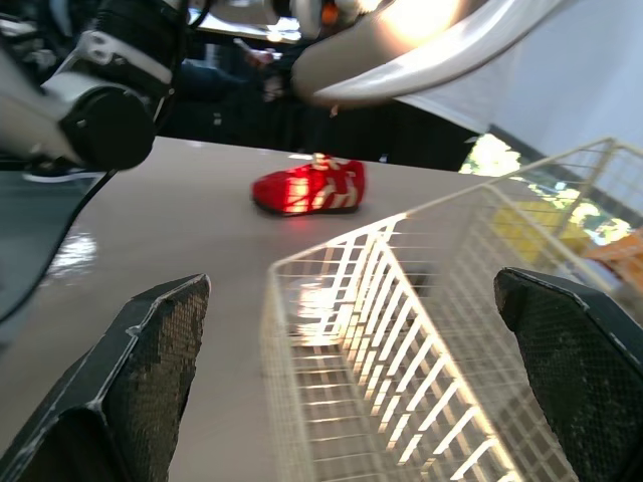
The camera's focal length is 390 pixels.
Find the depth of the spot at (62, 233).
393 mm.

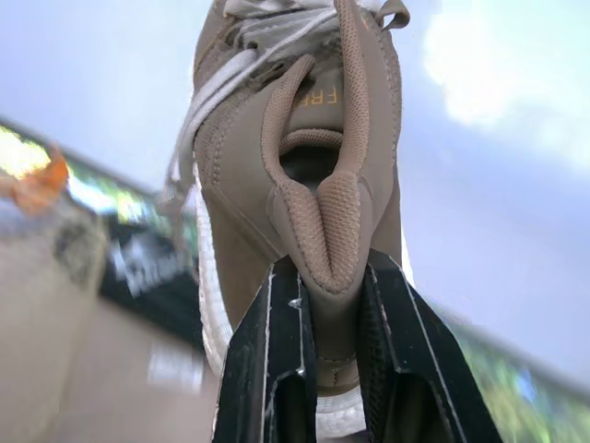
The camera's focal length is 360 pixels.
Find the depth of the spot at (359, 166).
95 mm.

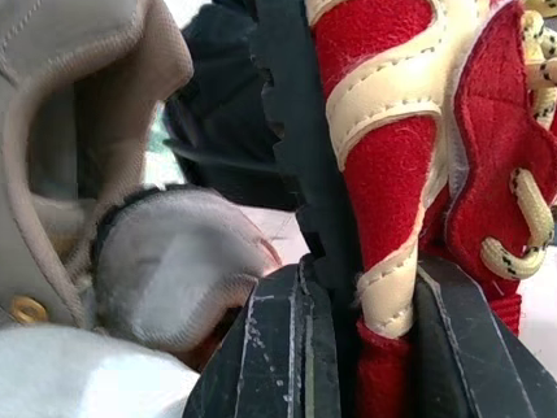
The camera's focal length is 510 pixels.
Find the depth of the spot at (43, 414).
83 mm.

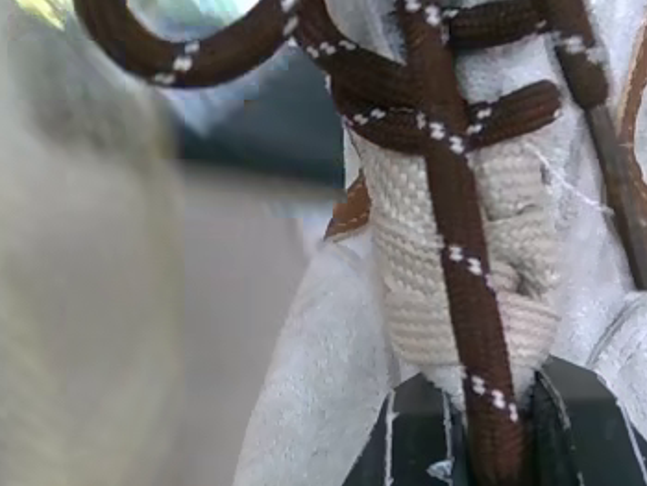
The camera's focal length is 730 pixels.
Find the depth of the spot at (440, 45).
79 mm.

